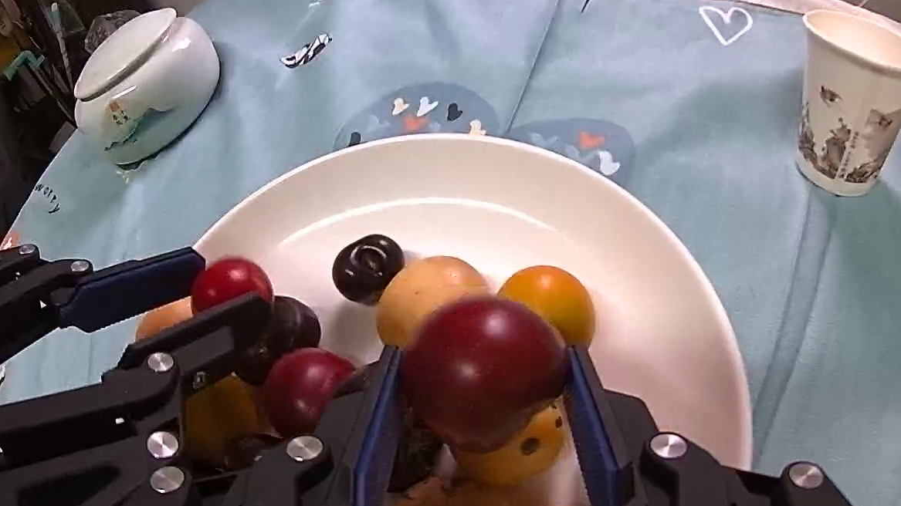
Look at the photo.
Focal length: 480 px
**Suppose this photo were printed on window glass so it reads correctly from indoors. Seen from outdoors, is the pale ceramic jar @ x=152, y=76 to the right or left of the red fruit @ x=302, y=379?**
right

**To start with the leftmost of the two items in the image, which should the arm pick up, the red fruit @ x=302, y=379 or the pale ceramic jar?**
the pale ceramic jar

**Suppose someone insists the pale ceramic jar is not closer to the camera than the red fruit @ x=302, y=379. Are they right or wrong?**
right

**At a constant speed, which of the pale ceramic jar or the red fruit @ x=302, y=379 would the camera reach sooner if heading straight for it?**
the red fruit

